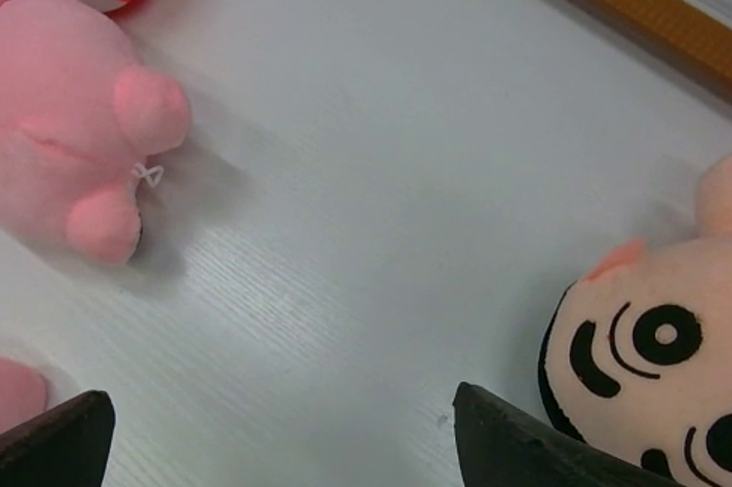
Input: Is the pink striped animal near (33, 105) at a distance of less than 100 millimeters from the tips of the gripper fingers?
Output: no
